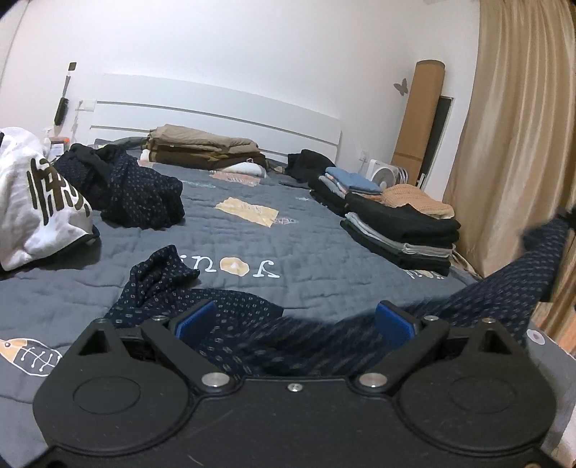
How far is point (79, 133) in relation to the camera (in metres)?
1.271

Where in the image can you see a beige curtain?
(521, 126)

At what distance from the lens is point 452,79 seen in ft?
5.071

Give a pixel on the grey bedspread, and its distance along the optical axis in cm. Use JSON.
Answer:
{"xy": [323, 259], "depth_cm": 64.5}

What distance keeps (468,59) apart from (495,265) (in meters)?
1.513

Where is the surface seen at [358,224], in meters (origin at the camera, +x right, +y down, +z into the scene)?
(0.213, -0.043, 0.887)

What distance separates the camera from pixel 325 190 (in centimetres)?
124.3

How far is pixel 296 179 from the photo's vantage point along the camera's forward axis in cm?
167.4

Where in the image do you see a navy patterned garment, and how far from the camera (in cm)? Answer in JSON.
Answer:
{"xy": [230, 317], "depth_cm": 33.0}

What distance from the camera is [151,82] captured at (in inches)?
51.62

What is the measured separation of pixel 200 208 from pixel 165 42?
55.45 inches

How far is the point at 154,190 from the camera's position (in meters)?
0.537

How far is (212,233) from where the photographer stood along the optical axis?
62.4cm

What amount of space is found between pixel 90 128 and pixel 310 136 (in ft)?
5.063

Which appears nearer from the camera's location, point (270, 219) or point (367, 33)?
point (270, 219)

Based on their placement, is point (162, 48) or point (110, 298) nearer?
point (110, 298)

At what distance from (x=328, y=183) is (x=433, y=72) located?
4.699 feet

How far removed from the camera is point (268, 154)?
5.664 ft

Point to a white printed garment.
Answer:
[36,198]

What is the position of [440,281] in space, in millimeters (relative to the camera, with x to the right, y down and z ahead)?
(427, 130, 700)

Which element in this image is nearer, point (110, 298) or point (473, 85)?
point (110, 298)
